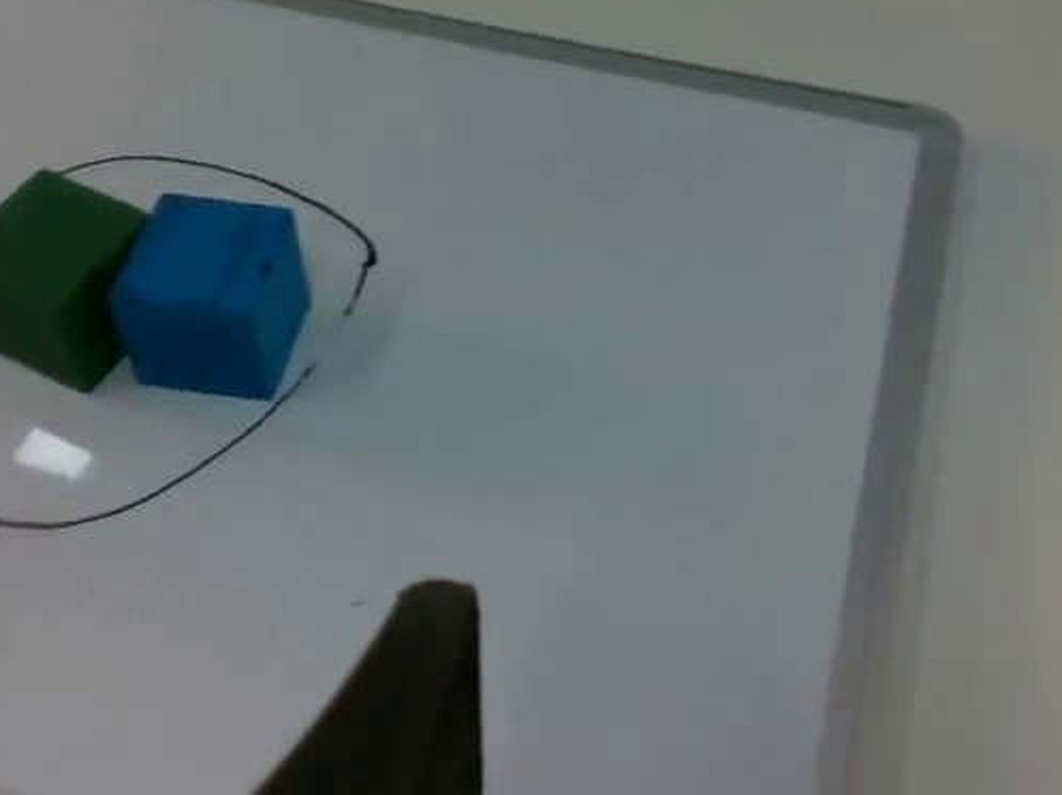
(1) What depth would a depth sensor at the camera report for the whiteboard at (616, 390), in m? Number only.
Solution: 0.463
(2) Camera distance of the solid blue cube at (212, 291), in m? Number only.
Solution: 0.426
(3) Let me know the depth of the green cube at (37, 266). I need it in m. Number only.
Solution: 0.435
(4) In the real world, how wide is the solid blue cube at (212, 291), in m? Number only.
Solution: 0.071
